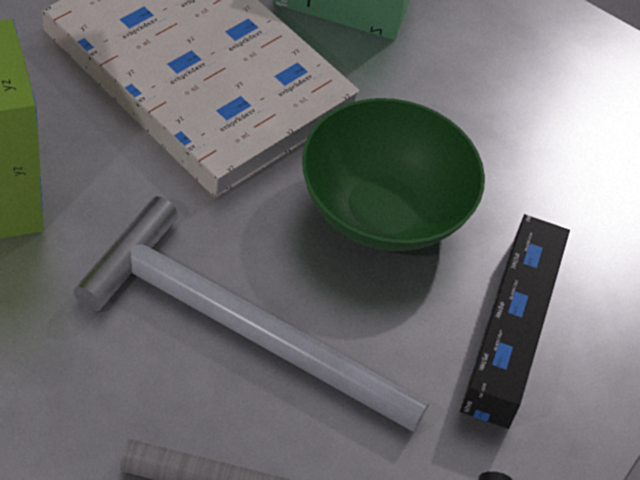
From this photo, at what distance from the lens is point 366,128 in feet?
4.05

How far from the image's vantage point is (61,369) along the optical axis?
1.09 meters

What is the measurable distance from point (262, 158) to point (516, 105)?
25.5 cm

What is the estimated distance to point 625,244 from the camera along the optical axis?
1234 millimetres

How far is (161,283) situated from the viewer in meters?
1.13

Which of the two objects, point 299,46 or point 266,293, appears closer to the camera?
point 266,293

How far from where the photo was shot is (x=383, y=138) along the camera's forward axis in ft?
4.08

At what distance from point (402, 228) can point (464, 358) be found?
0.13 metres

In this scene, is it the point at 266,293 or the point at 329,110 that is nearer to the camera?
the point at 266,293

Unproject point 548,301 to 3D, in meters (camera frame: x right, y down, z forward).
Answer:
(0.184, 0.050, 1.140)

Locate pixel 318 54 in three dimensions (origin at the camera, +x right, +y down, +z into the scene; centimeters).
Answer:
(-0.1, -16.9, 128.6)

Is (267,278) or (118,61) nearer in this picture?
(267,278)

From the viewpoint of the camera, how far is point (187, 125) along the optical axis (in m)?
1.22

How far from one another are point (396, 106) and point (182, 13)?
0.22 meters

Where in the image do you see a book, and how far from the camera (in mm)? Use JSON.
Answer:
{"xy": [204, 78], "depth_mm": 1252}

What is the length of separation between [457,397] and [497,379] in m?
0.04

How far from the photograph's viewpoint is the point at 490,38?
1.36 metres

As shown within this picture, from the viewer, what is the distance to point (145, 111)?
1.23 m

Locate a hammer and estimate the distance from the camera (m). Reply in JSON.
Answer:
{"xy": [235, 314], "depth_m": 1.114}
